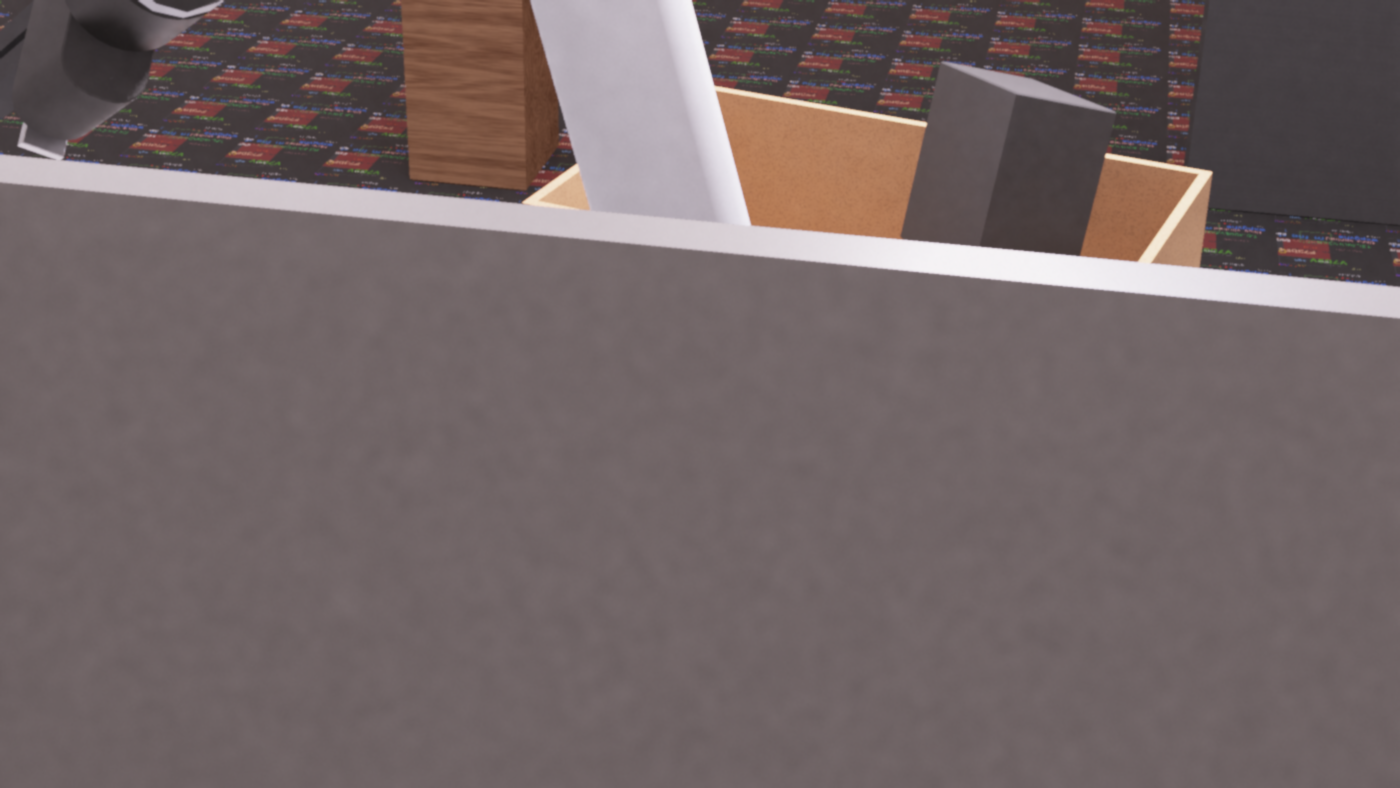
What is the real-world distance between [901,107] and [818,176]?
252.6cm

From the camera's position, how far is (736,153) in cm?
122.9

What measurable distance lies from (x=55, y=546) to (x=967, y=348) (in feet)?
1.00

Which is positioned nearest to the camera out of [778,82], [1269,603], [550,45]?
[1269,603]

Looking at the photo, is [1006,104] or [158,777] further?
[1006,104]

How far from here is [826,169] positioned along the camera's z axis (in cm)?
120.9

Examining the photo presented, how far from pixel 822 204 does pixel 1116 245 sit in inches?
6.71

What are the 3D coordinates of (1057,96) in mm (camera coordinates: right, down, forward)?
(173, -144, 1036)

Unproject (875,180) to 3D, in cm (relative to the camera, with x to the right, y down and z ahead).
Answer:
(9.8, -12.0, 119.8)

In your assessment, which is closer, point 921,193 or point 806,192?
point 921,193

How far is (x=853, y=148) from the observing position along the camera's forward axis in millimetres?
1196

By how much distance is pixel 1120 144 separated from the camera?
11.666ft

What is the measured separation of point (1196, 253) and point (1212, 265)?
2.06 metres

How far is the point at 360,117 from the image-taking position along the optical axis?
3.61 m

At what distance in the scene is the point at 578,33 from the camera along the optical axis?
79.8 cm

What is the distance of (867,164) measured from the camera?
1196 mm

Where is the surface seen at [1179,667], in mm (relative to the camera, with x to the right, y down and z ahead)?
(140, 80, 625)

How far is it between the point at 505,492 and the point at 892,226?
0.60 meters

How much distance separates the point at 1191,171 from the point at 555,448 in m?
0.58

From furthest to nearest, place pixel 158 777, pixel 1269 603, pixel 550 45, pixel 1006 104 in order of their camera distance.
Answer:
1. pixel 1006 104
2. pixel 550 45
3. pixel 158 777
4. pixel 1269 603

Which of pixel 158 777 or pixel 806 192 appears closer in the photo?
pixel 158 777

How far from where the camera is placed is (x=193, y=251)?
628mm

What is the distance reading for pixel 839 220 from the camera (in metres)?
1.22
